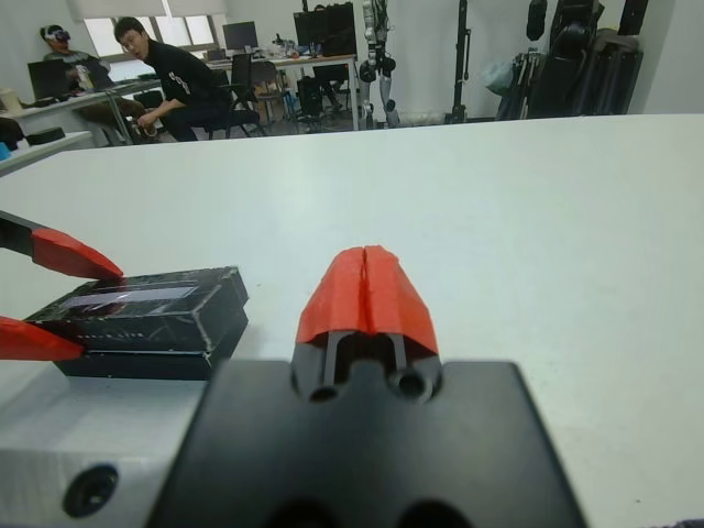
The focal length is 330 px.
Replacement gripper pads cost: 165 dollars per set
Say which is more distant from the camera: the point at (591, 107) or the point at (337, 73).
point at (337, 73)
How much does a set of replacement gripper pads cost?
165 dollars
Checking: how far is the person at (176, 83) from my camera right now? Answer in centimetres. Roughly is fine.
220
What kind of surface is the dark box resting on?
A white tabletop
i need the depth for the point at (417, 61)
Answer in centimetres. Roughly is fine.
282
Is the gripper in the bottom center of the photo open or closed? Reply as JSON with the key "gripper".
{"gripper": "closed"}
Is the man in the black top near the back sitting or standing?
Sitting
